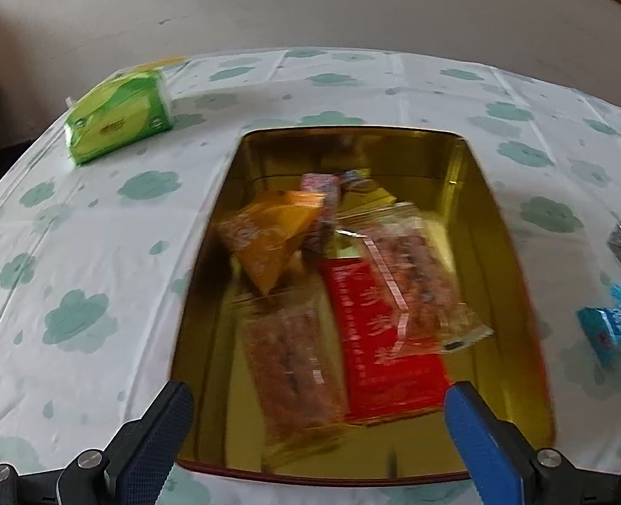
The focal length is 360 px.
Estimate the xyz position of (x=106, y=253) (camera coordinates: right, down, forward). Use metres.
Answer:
(-0.172, -0.003, 0.266)

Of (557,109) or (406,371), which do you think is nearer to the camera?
(406,371)

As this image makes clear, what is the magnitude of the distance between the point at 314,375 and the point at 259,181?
0.174 m

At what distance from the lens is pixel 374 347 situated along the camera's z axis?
18.5 cm

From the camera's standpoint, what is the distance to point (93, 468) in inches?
2.36

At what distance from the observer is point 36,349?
21.1cm

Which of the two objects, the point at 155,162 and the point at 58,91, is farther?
the point at 58,91

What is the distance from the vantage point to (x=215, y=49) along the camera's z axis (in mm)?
1151

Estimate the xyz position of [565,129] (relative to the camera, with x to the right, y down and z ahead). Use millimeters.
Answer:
(333, -174, 364)

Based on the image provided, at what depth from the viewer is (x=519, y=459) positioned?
6.3cm

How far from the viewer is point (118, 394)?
18.9 centimetres

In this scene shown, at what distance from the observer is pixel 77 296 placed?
0.790ft

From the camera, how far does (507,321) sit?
17.8cm

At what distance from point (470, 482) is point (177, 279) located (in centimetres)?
22.8

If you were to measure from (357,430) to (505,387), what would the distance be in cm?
8.9

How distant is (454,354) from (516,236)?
0.121 meters

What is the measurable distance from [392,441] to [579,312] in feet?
0.547

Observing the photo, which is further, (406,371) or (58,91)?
(58,91)

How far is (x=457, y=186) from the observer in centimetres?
27.1

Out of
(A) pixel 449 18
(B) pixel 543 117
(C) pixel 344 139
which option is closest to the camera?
(C) pixel 344 139

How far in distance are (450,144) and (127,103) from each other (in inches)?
13.52

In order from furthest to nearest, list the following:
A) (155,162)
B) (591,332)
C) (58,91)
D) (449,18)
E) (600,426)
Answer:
(58,91) > (449,18) > (155,162) > (591,332) > (600,426)

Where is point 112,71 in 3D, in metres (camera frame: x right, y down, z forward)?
(-0.866, -0.820, 1.252)
